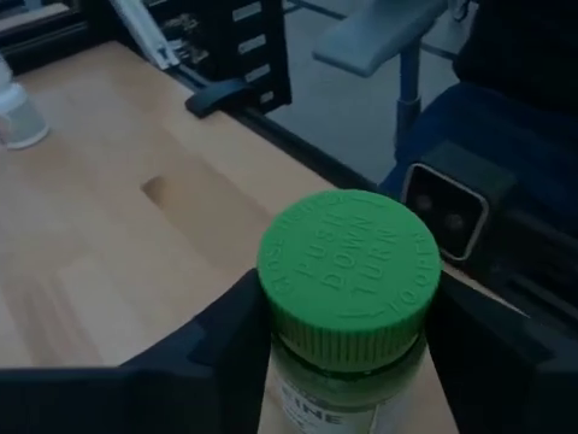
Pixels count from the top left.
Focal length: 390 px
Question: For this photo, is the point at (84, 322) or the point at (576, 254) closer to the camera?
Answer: the point at (576, 254)

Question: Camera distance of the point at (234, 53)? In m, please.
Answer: 0.542 metres

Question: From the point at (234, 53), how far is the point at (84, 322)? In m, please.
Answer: 0.440 metres

